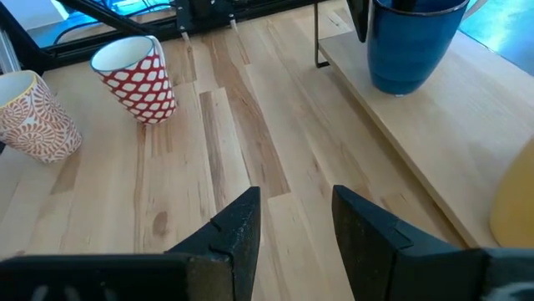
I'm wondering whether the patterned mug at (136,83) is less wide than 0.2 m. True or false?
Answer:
true
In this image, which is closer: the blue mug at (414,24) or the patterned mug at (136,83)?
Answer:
the blue mug
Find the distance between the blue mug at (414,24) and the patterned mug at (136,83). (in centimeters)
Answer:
about 32.6 cm
